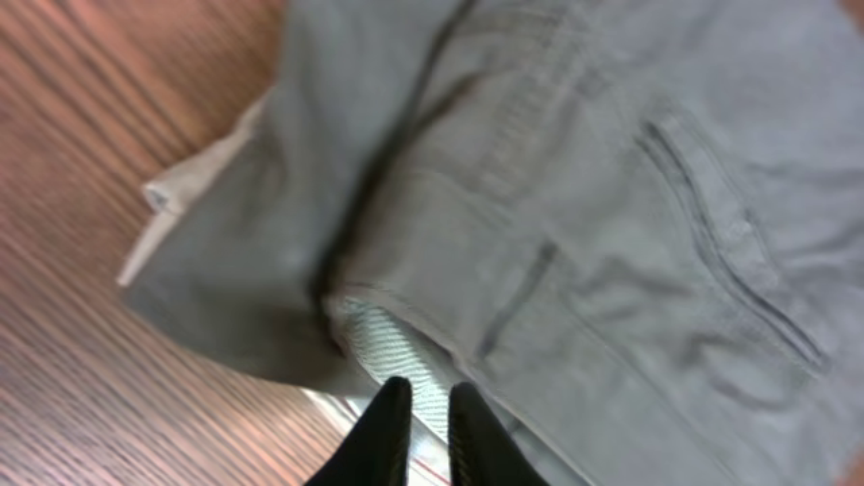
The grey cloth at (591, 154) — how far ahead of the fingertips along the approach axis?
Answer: 3 inches
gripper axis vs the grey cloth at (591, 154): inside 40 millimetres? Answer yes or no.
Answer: no
